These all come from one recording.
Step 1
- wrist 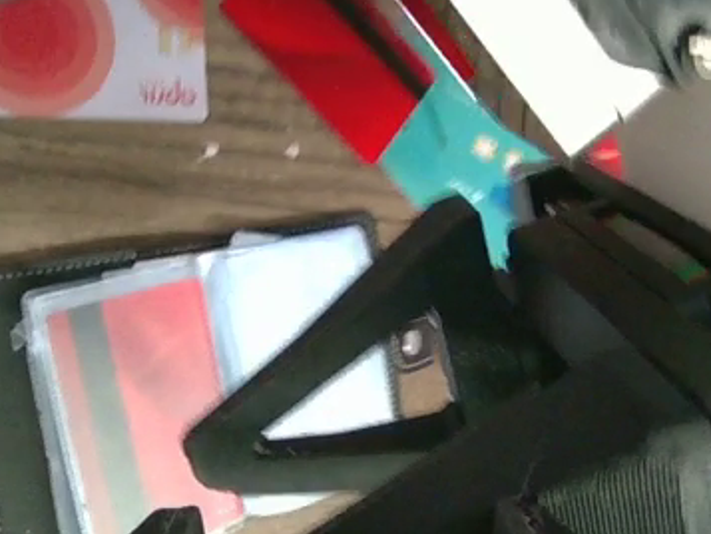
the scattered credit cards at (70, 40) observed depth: 25.2 centimetres
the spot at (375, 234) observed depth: 31.7 centimetres
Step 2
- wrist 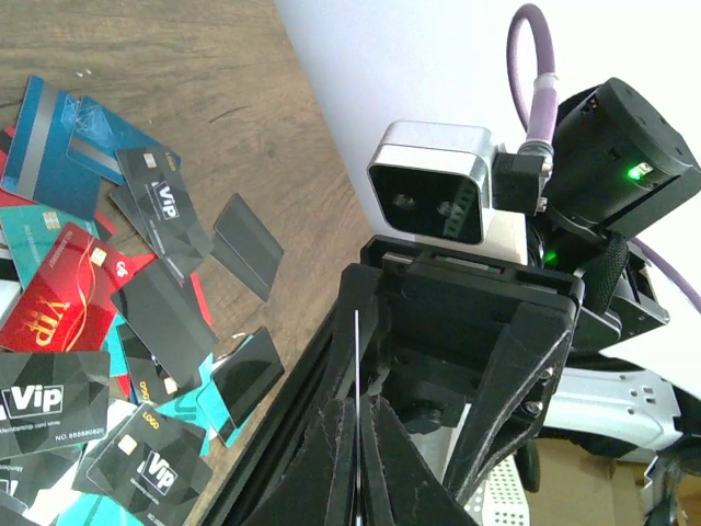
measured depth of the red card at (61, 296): 26.0 centimetres
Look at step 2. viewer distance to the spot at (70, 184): 28.0 centimetres
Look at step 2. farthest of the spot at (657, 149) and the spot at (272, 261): The spot at (272, 261)
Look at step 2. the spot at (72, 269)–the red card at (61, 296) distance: 1.9 centimetres
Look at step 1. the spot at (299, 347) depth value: 15.5 centimetres
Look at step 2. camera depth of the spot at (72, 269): 27.0 centimetres
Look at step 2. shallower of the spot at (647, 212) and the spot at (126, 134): The spot at (647, 212)
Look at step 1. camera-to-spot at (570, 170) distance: 16.1 centimetres
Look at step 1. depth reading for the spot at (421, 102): 32.7 centimetres
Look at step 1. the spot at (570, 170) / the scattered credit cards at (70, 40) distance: 17.3 centimetres
